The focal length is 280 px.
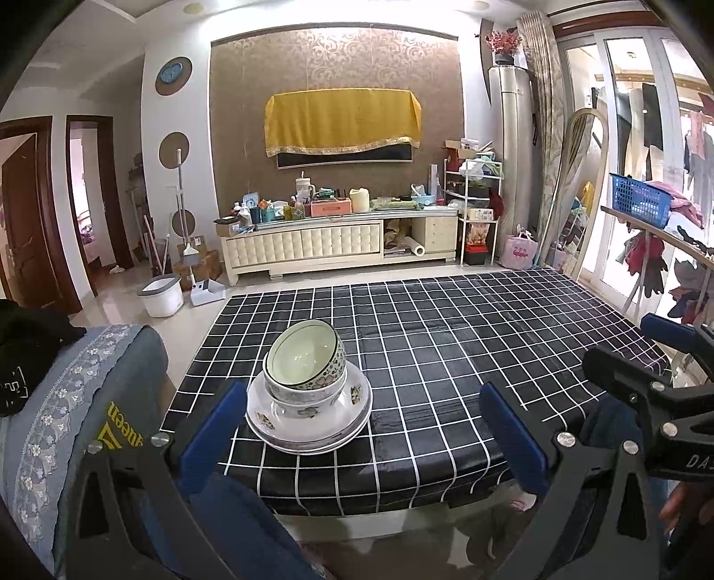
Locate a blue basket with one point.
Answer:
(641, 205)

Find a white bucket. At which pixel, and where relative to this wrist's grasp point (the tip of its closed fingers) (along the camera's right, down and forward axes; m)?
(161, 294), offset (-1.249, -0.069, 1.247)

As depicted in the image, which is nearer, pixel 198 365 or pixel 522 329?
pixel 198 365

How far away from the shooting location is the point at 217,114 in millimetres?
1557

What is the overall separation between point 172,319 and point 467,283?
66.80 inches

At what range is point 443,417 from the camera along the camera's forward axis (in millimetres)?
367

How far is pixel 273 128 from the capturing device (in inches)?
64.41

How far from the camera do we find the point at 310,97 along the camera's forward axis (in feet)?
5.169

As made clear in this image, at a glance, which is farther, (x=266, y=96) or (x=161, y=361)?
(x=266, y=96)

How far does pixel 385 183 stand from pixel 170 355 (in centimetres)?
190.3

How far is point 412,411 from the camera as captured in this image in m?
0.384

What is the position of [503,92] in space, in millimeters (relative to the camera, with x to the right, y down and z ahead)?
(1117, -1625, 1462)

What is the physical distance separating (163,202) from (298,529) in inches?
94.58

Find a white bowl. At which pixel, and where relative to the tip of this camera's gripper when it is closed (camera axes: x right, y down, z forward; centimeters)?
[308,399], offset (-6.2, 8.3, 17.4)

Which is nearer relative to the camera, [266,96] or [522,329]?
[522,329]

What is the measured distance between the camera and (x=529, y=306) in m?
0.634

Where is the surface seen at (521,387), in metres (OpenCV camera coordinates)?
(0.278, 0.152, 0.399)

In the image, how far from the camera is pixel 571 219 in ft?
6.762

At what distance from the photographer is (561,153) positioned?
155.2 cm

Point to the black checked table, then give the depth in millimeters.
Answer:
[469, 357], 484 millimeters

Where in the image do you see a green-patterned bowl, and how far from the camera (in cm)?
(306,357), 36.1 cm

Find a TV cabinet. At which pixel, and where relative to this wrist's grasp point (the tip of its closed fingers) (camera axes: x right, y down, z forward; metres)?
[338,246], offset (-0.154, -0.405, 1.736)

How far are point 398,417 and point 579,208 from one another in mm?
2938
